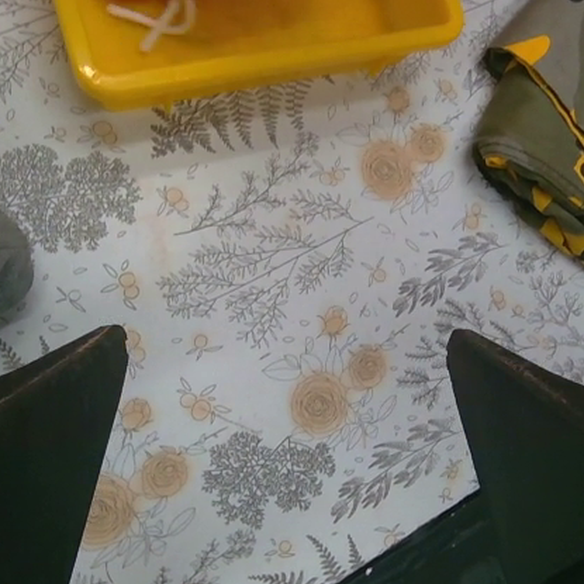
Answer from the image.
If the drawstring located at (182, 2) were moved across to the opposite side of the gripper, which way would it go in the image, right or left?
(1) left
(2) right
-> 2
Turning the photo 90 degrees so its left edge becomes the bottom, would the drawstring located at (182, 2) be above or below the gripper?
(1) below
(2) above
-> 1
